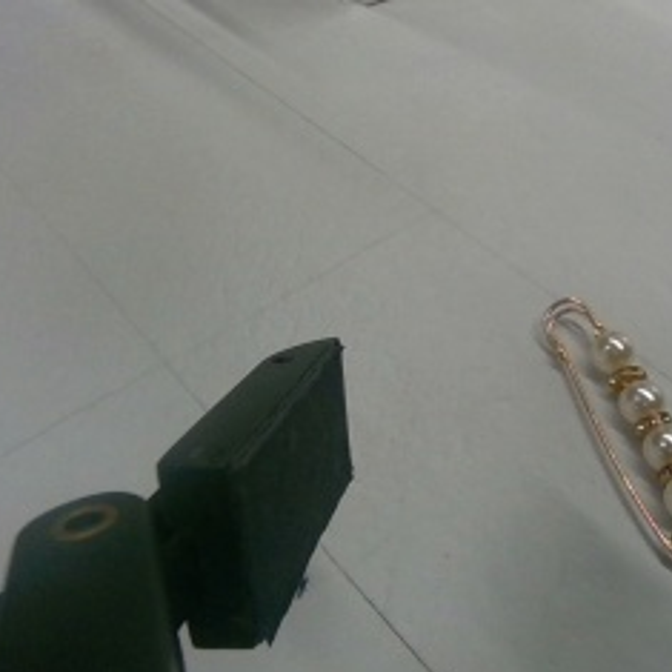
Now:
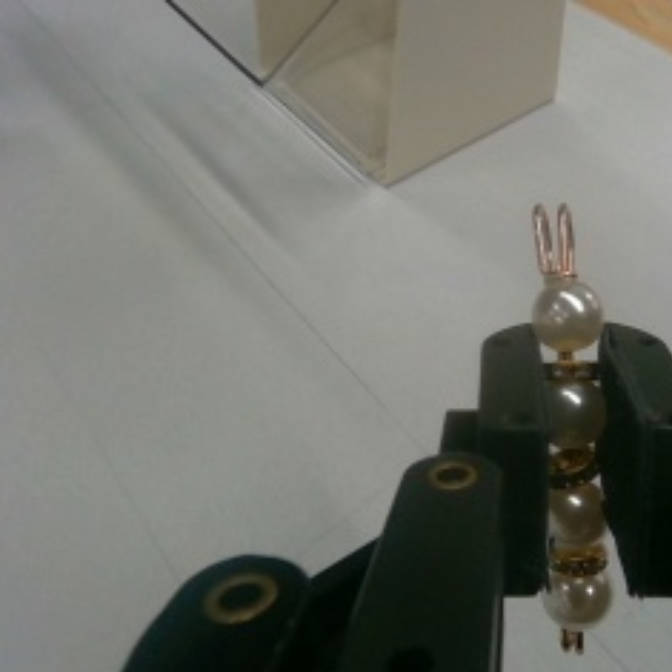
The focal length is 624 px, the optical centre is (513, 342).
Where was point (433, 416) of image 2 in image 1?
[438, 177]
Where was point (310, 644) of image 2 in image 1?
on the gripper
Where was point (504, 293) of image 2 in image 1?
[510, 87]
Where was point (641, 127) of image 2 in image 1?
out of view
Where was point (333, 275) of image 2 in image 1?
[313, 69]
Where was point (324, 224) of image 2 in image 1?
[301, 31]
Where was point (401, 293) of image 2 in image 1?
[393, 83]
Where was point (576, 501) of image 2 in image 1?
moved
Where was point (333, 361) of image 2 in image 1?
[317, 135]
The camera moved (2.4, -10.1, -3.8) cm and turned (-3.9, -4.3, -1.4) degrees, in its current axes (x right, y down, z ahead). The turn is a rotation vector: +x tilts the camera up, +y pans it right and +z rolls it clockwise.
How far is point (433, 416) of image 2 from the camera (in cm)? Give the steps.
Match in image 1: (438, 177)
Lens distortion: small
Without the rotation = (438, 177) rotated by (3.9, 4.3, 1.4) degrees = (489, 131)
Parallax in y = 131 − 416 = -285 px
Pixels from centre = 131 − 342 = -211 px
Depth = (focal length × move down − pixels from centre × move ahead) / parallax = (624 × (-10.1) − (-211) × (-3.8)) / (-285) = (-6302.4 − 801.8) / (-285) = -7104.2 / (-285) = 24.9 cm
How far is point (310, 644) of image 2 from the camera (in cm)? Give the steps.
Match in image 1: it moves with the camera, so can't triangulate
Estimated depth ≈ 5.8 cm
